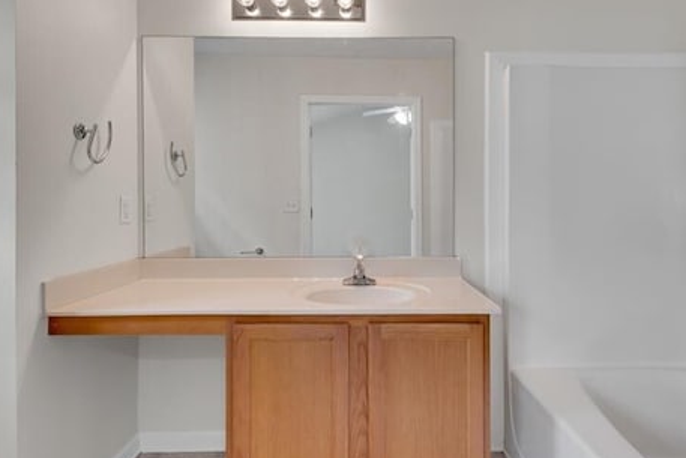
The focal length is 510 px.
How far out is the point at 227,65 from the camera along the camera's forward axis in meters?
2.33

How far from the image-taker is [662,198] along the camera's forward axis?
2231mm

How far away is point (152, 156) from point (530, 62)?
178 centimetres

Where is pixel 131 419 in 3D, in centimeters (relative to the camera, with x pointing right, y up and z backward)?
(-96, -86, -241)

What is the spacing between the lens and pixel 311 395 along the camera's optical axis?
1.76 metres

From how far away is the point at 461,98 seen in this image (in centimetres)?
229

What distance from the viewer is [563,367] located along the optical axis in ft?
7.47

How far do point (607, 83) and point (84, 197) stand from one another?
2.23 metres

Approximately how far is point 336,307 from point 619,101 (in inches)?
62.3

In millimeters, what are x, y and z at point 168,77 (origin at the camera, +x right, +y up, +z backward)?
(-803, 704, -2343)

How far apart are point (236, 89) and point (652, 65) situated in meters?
1.90

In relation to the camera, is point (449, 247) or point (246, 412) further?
point (449, 247)

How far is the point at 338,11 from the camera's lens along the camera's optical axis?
2.25m

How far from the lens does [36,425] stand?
1700mm

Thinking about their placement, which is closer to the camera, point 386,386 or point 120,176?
point 386,386

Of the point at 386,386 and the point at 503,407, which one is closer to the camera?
the point at 386,386

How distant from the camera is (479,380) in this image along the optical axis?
1.73 m

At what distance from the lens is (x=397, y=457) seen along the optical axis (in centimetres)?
176

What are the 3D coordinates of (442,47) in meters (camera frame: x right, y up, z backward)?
(0.46, 0.83, -2.26)

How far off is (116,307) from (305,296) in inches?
26.6

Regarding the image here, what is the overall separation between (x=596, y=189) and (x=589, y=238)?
22 centimetres
